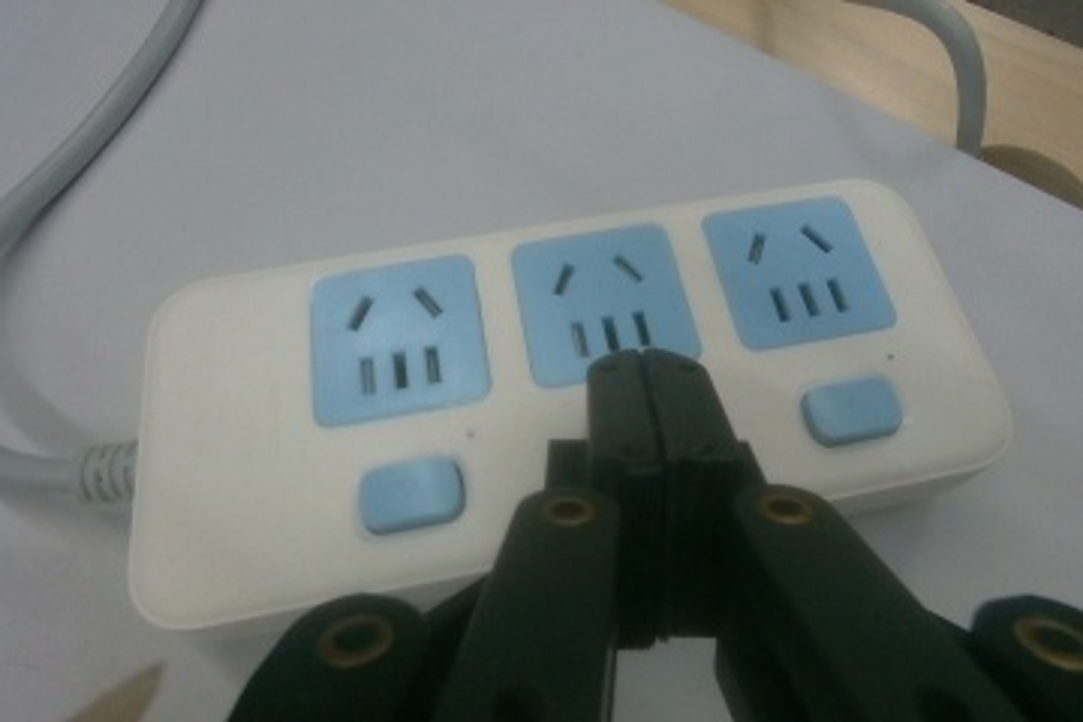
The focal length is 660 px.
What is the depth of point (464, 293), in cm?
13.4
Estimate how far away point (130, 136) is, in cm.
19.0
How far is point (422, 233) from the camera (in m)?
0.18
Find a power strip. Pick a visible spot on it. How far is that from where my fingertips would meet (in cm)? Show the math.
Where the fingertips would meet: at (634, 398), depth ≈ 11.2 cm
Power strip: at (365, 386), depth ≈ 12.6 cm
Ahead = object depth - fingertip depth = 12.6 - 11.2 = 1.4 cm
Right of the fingertips ≈ -5.1 cm
Down from the fingertips ≈ -0.2 cm
Total distance = √(ahead² + right² + down²) = √(1.4² + (-5.1)² + (-0.2)²) = 5.3 cm
